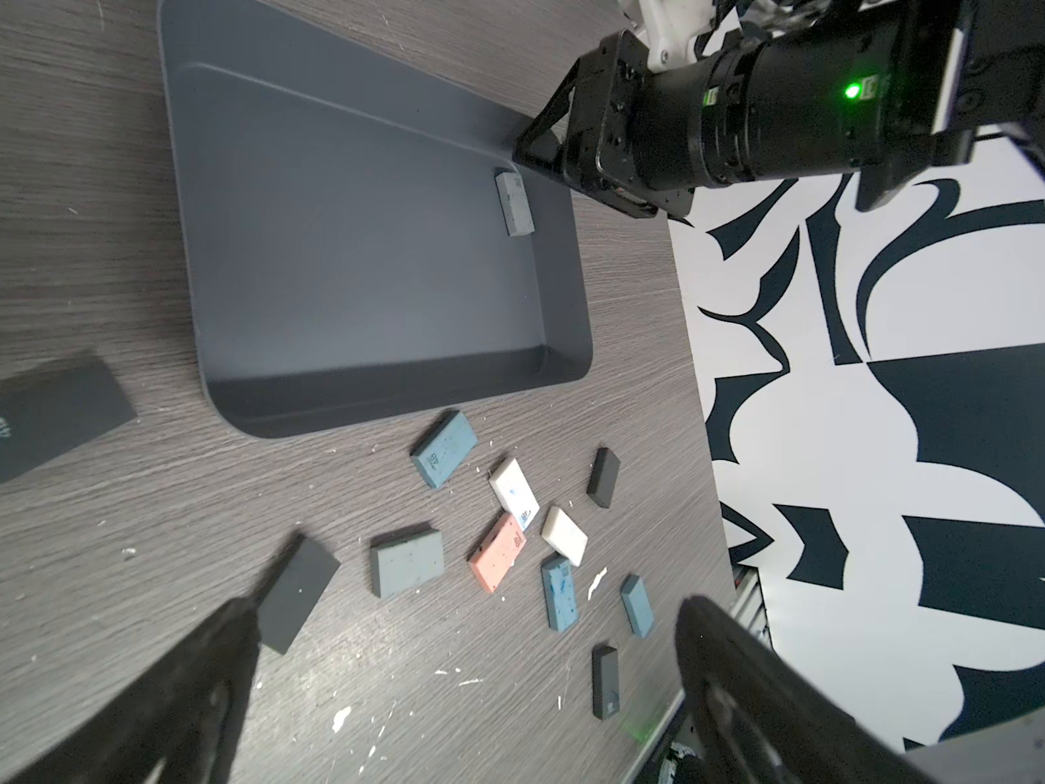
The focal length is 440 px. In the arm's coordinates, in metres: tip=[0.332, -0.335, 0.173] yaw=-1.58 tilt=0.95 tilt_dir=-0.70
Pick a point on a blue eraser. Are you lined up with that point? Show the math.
Blue eraser: pixel (445, 447)
Spot straight below the gripper: (244, 546)
Gap right in the picture ≈ 0.114 m
Gap up in the picture ≈ 0.048 m
Picture right, in the arm's axes = (cos(yaw), sin(yaw)) = (cos(-1.58), sin(-1.58)) = (-0.009, -1.000)
Picture up, in the arm's axes = (-sin(yaw), cos(yaw)) = (1.000, -0.009)
Move = gap right × picture right + gap up × picture up = 0.114 × (-0.009, -1.000) + 0.048 × (1.000, -0.009) = (0.047, -0.114) m
Goal = tip + move = (0.332, -0.335) + (0.047, -0.114) = (0.379, -0.449) m
Length of the move = √(0.047² + (-0.114)²) = 0.123 m
Lined up (within 0.02 m)? 0.123 ≥ 0.02, so no
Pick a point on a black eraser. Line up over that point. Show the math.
Black eraser: pixel (66, 409)
Spot straight below the gripper: (244, 546)
Gap right in the picture ≈ -0.072 m
Gap up in the picture ≈ 0.054 m
Picture right, in the arm's axes = (cos(yaw), sin(yaw)) = (cos(-1.58), sin(-1.58)) = (-0.009, -1.000)
Picture up, in the arm's axes = (-sin(yaw), cos(yaw)) = (1.000, -0.009)
Move = gap right × picture right + gap up × picture up = -0.072 × (-0.009, -1.000) + 0.054 × (1.000, -0.009) = (0.055, 0.072) m
Goal = tip + move = (0.332, -0.335) + (0.055, 0.072) = (0.387, -0.263) m
Length of the move = √(0.055² + 0.072²) = 0.091 m
Lined up before the move (within 0.02 m)? 0.091 ≥ 0.02, so no
